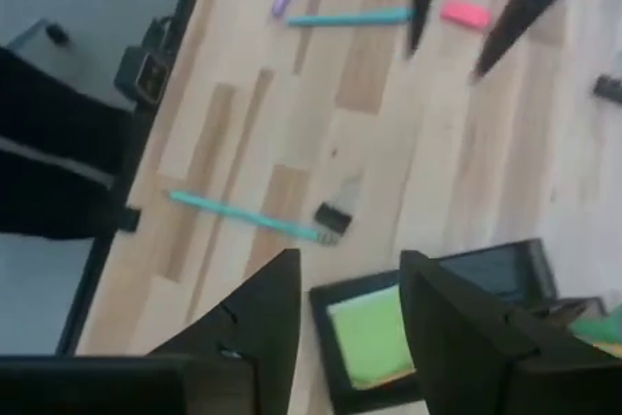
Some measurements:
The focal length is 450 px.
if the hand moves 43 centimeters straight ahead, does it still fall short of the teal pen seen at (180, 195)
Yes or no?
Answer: no
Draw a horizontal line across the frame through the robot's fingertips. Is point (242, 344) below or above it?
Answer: below
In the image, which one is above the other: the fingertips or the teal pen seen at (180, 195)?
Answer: the teal pen seen at (180, 195)
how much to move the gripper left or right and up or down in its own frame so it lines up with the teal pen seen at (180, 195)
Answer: 14 centimeters left, 11 centimeters down
